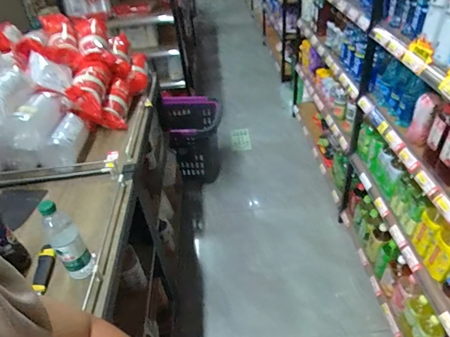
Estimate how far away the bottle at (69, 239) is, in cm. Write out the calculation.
Edge pixels: (42, 200), (88, 276)
Actual span ≈ 19.3 cm
Apparent span = sqrt((88 - 42)^2 + (276 - 200)^2) = 89 px
Focal length ≈ 350 px
Depth = focal length * actual span / apparent span = 350 * 19.3 / 89 = 75.9 cm
